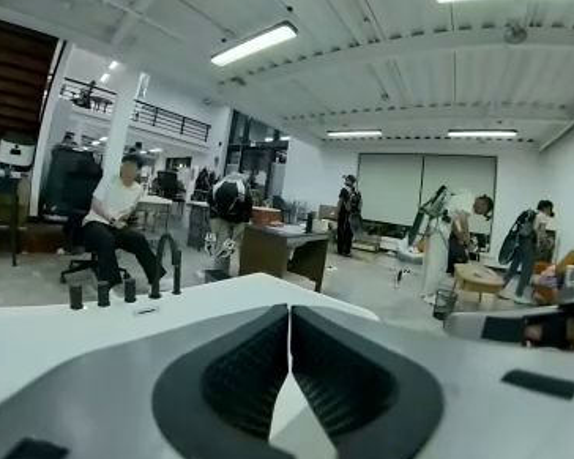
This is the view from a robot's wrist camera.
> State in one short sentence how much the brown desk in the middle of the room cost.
The photo doesn't show what the desk cost, so I can't tell.
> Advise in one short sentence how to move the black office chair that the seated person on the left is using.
Wait until the person has stood up, then roll it slowly on its wheels.
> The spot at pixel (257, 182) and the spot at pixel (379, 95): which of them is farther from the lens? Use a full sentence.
Of the spot at pixel (257, 182) and the spot at pixel (379, 95), the more distant from the viewpoint is the spot at pixel (257, 182).
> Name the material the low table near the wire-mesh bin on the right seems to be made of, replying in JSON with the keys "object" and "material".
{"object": "low table", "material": "wood"}
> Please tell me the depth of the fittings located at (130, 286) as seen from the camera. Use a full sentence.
From the look of it, the fittings located at (130, 286) are 0.84 m from the camera.
